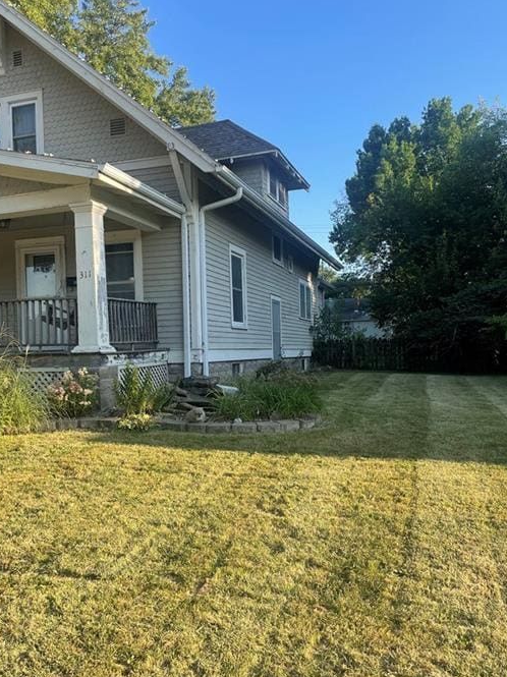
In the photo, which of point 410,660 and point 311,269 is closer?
point 410,660

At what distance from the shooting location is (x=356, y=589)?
7.91 feet

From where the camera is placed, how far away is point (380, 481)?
4.05 meters

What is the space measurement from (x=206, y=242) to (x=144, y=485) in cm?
594

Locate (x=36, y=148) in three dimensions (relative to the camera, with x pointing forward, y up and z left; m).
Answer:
(9.84, 3.69, 4.22)

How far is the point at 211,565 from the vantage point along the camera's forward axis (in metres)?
2.65

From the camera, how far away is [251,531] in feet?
10.1

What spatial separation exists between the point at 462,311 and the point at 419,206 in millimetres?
4795

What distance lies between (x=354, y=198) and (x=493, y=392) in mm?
29432

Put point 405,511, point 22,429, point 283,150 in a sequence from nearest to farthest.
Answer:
point 405,511
point 22,429
point 283,150

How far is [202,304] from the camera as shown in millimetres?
8827

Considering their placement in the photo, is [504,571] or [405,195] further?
[405,195]

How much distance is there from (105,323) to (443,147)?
25710mm

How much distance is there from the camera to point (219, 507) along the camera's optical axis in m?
3.49

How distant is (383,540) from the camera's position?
117 inches

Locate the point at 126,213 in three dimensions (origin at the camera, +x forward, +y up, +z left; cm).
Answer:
(787, 194, 197)

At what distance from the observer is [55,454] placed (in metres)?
4.84

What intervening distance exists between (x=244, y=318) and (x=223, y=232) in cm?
207

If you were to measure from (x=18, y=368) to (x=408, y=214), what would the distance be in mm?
15816

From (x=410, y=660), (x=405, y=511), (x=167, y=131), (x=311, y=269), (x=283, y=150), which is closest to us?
(x=410, y=660)

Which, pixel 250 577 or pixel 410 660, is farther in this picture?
pixel 250 577

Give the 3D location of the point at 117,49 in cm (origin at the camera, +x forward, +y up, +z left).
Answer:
(2537, 1432, 675)

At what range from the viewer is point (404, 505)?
11.5ft
